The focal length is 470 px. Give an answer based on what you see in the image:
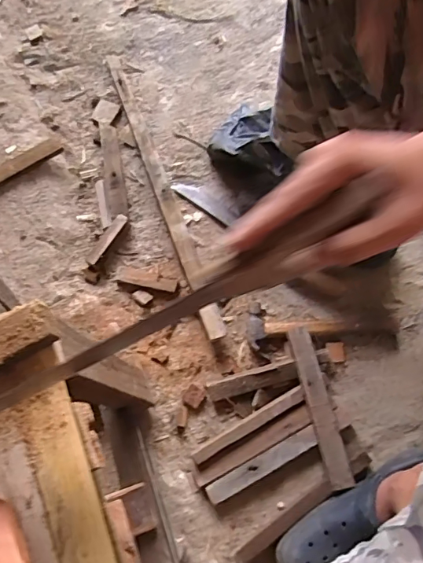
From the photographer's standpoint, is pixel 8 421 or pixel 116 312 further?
pixel 116 312

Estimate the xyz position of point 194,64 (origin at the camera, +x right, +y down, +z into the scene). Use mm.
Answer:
(-35, -448, 987)

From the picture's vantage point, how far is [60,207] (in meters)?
0.87

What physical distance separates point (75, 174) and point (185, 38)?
1.266ft

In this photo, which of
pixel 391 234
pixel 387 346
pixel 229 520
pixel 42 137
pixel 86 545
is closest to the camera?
pixel 391 234

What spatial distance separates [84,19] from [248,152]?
1.833ft

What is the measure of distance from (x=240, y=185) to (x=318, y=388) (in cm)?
38.7

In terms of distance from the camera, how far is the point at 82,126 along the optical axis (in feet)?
3.11

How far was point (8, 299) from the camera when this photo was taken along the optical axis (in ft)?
2.55

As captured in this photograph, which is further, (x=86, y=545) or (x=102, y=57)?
(x=102, y=57)

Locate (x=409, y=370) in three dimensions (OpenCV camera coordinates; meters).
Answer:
(0.319, 0.144, 0.759)

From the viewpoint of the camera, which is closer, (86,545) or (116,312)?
(86,545)

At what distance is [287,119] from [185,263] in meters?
0.29

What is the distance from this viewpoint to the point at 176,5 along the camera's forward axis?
1.05 m

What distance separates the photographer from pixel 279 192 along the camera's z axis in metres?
0.27

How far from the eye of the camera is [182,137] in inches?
36.72

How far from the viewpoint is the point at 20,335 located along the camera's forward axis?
1.139ft

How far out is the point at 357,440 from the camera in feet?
2.36

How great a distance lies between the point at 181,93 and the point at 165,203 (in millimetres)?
267

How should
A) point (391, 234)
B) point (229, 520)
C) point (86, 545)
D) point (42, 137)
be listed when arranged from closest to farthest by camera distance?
1. point (391, 234)
2. point (86, 545)
3. point (229, 520)
4. point (42, 137)

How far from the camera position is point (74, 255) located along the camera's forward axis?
2.782 feet

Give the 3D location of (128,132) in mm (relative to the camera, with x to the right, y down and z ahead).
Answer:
(-164, -294, 934)

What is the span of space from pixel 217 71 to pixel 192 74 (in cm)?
5.2
